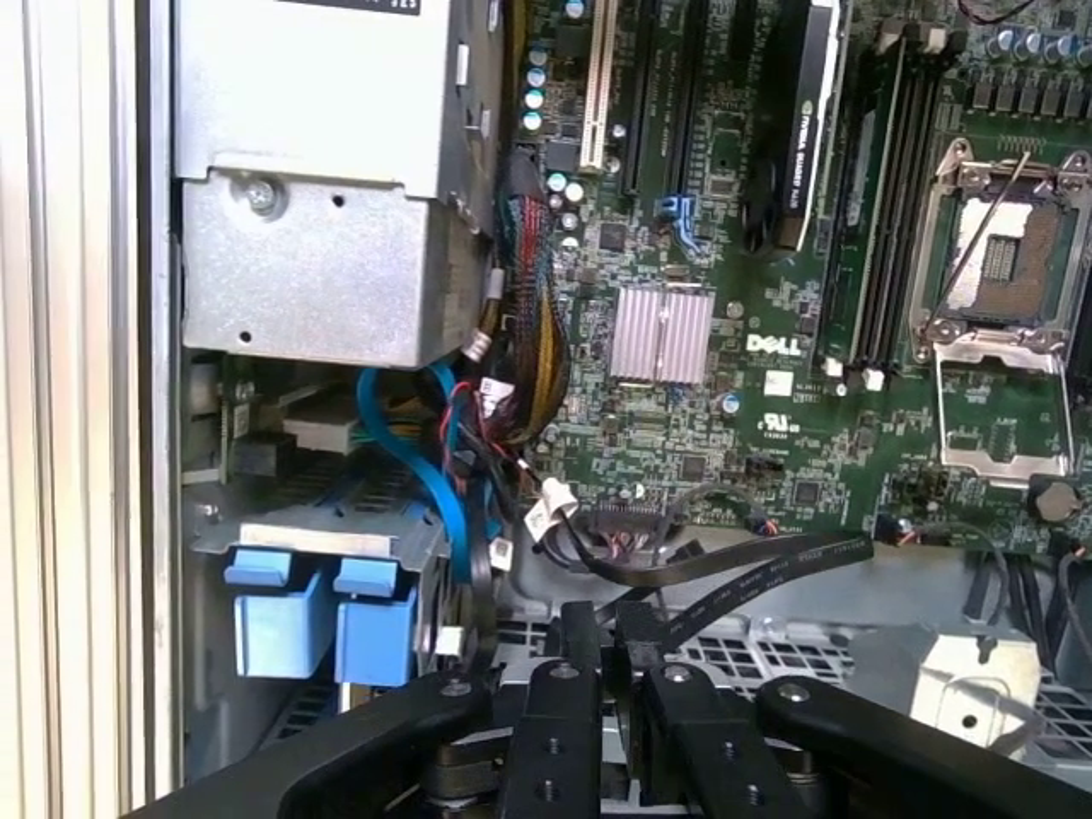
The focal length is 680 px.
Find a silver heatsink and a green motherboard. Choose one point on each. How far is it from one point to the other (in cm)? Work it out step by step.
Silver heatsink: at (661, 325), depth ≈ 30.9 cm
Green motherboard: at (813, 396), depth ≈ 32.2 cm
Difference in the image plane ≈ 8.2 cm
Depth difference = 32.2 − 30.9 = 1.3 cm
Straight-line distance = √(difference in the image plane² + depth difference²) = √(8.2² + 1.3²) = 8.3 cm
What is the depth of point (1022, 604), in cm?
34.4
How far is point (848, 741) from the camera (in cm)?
10.1
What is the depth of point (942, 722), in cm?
26.4
